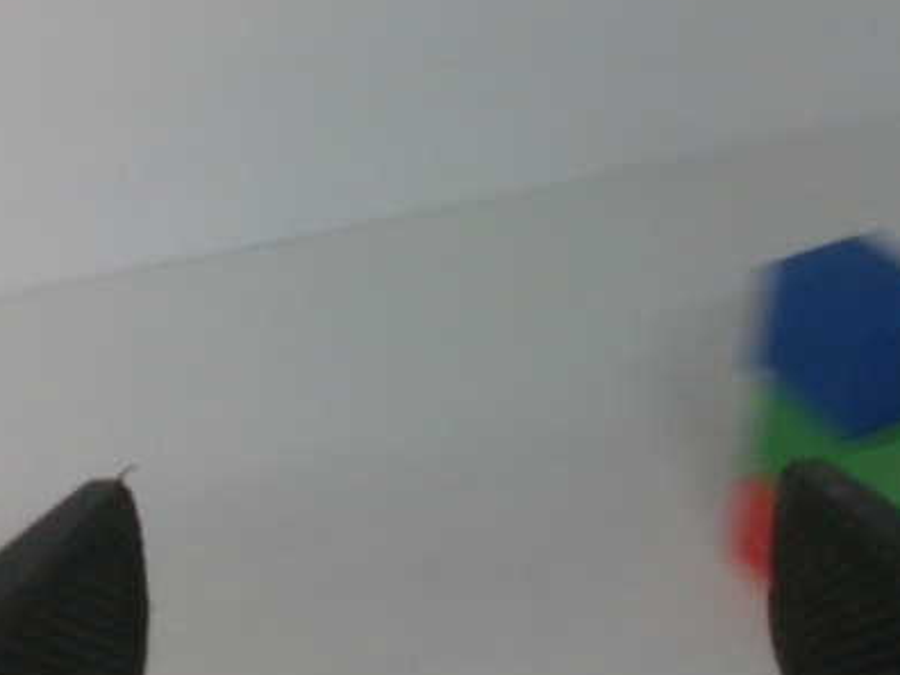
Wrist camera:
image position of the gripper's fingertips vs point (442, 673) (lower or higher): higher
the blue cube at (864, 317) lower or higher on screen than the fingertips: higher
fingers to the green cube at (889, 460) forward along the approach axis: 8.9 in
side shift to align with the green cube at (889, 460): 6.6 in to the right
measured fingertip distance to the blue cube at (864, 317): 10.9 in
